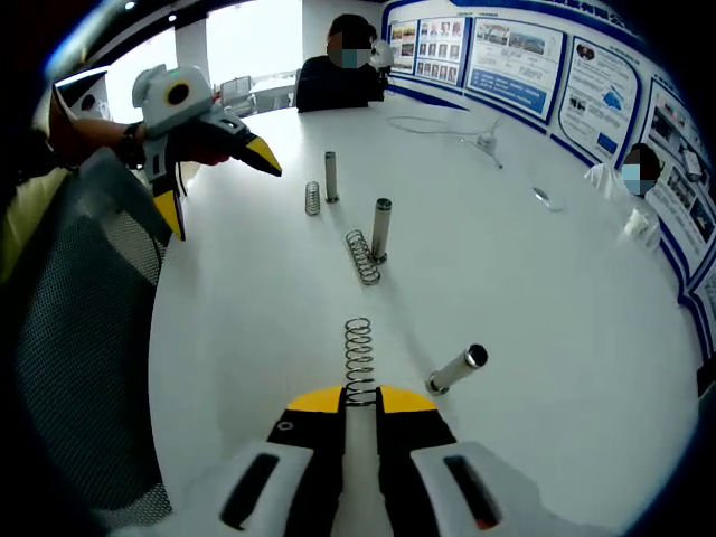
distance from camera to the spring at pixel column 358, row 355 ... 0.151 metres
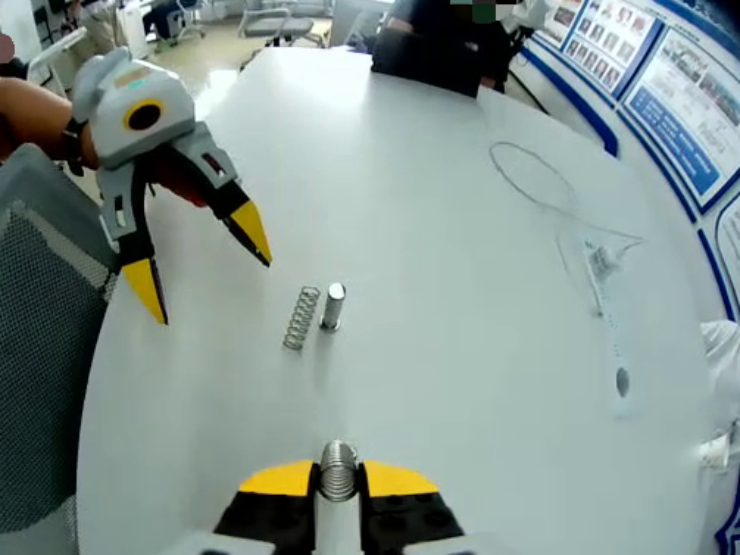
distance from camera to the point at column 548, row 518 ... 0.195 metres
